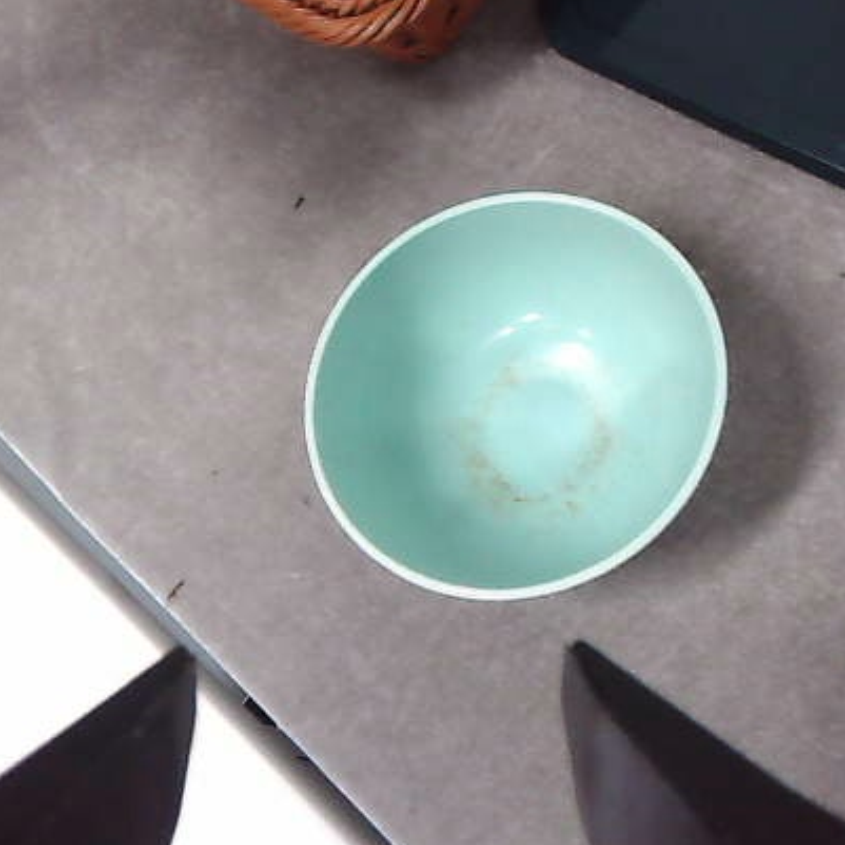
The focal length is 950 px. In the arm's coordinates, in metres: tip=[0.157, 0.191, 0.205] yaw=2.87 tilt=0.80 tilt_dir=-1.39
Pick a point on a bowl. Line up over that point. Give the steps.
Bowl: pixel (517, 392)
Spot straight below the gripper: (626, 737)
Gap right in the image ≈ -0.026 m
Gap up in the image ≈ 0.112 m
Image right, in the arm's axes = (cos(yaw), sin(yaw)) = (cos(2.87), sin(2.87)) = (-0.963, 0.268)
Image up, in the arm's axes = (-sin(yaw), cos(yaw)) = (-0.268, -0.963)
Move = gap right · image right + gap up · image up = -0.026 · (-0.963, 0.268) + 0.112 · (-0.268, -0.963) = (-0.005, -0.115) m
Target = tip + move = (0.157, 0.191) + (-0.005, -0.115) = (0.152, 0.076) m
Distance to move = √((-0.005)² + (-0.115)²) = 0.115 m
Lined up before the move (within 0.02 m)? 0.115 ≥ 0.02, so no
